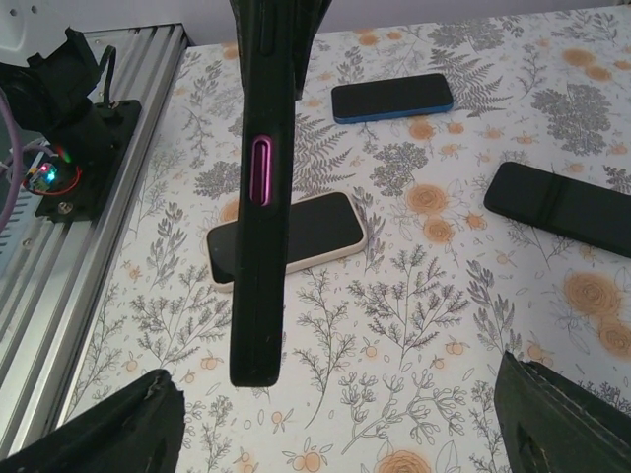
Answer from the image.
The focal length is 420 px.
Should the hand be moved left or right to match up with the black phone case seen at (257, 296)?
Left.
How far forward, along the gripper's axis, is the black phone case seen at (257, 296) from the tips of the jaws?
1.1 centimetres.
